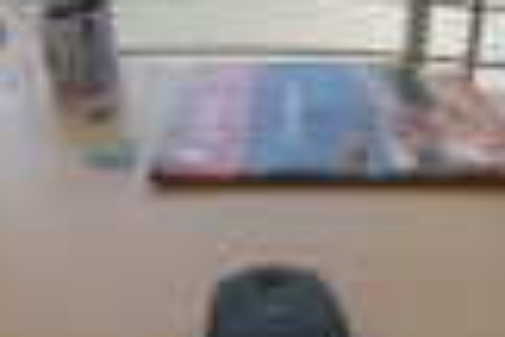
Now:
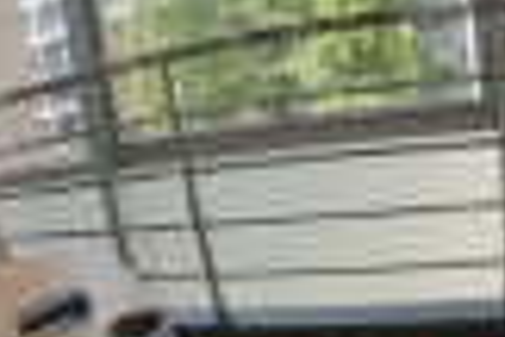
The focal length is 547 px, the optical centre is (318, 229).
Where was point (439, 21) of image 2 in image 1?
out of view
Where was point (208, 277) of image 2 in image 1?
hidden
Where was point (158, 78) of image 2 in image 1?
out of view
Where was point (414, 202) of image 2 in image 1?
out of view
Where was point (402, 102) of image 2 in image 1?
out of view
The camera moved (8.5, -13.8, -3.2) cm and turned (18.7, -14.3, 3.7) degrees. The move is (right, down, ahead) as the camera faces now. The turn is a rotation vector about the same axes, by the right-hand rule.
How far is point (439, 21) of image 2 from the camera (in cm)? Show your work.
Same point in image 1: out of view, so can't triangulate
Estimated depth ~ 158.3 cm
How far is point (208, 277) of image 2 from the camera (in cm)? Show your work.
Same point in image 1: hidden, so can't triangulate
Estimated depth ~ 209.3 cm
